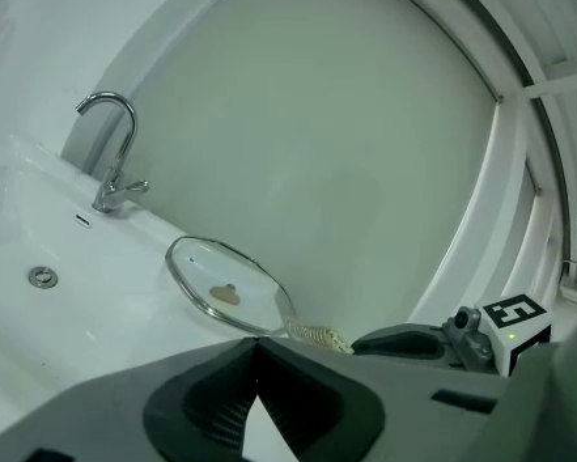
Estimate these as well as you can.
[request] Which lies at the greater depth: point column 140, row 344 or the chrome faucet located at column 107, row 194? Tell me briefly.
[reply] Farther: the chrome faucet located at column 107, row 194
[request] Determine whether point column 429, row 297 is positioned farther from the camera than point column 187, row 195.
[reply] Yes.
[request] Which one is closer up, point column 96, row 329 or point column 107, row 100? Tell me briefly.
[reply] Point column 96, row 329, I think.
